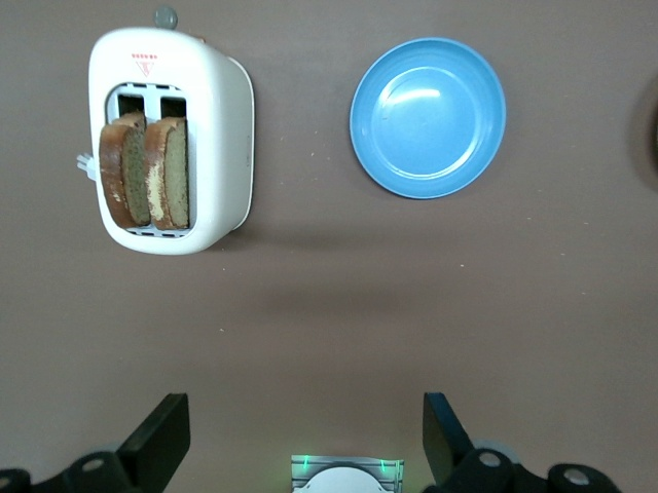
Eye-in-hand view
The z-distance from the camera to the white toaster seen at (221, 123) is 39.5 centimetres.
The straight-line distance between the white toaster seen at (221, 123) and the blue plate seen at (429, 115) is 27.5 centimetres.
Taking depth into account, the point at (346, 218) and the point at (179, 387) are 39.4 centimetres apart.
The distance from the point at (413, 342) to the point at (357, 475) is 25.5 centimetres.
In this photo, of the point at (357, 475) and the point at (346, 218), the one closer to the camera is the point at (346, 218).
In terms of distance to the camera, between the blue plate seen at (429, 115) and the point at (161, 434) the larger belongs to the blue plate seen at (429, 115).
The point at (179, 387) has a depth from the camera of 65.3 centimetres.
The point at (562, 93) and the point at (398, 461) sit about 62.6 centimetres from each other.
